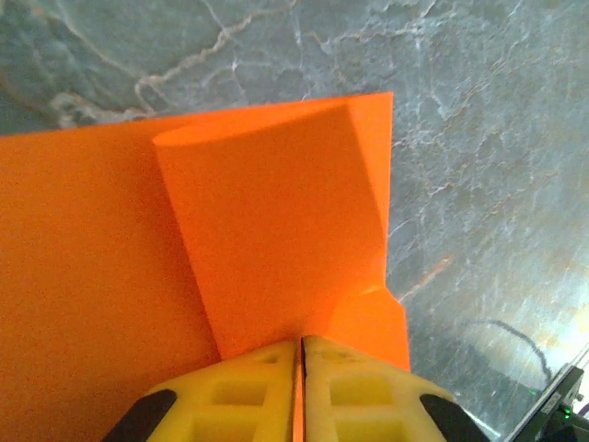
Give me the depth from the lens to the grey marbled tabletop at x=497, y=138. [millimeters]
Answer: 144mm
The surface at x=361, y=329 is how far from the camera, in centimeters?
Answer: 11.1cm
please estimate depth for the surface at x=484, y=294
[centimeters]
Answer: 17.9cm
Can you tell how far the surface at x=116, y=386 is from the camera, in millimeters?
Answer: 68mm
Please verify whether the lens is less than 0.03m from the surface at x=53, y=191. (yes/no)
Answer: no
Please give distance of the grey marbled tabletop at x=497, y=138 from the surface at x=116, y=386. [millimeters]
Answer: 153mm
